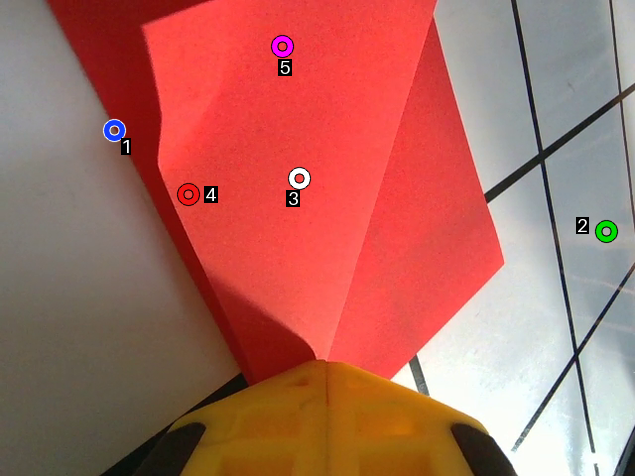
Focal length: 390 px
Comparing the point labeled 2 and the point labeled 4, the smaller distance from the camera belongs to the point labeled 4.
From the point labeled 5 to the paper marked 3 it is 28 millimetres.
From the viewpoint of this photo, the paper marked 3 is 88 millimetres away.
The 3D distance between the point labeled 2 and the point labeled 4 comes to 224 millimetres.
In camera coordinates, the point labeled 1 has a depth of 67 millimetres.
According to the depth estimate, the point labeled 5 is 82 millimetres from the camera.
